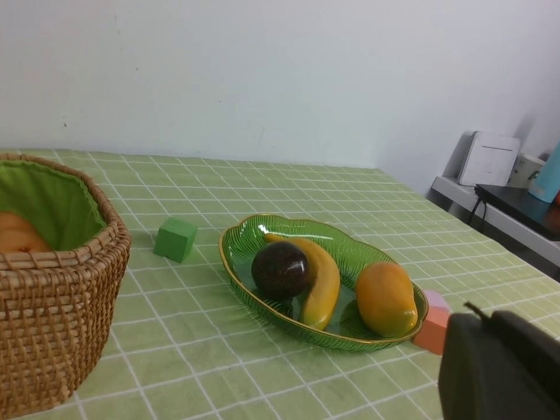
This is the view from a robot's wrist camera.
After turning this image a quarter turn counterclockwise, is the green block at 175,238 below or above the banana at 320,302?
below
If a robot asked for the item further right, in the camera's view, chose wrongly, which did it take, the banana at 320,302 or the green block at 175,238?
the green block
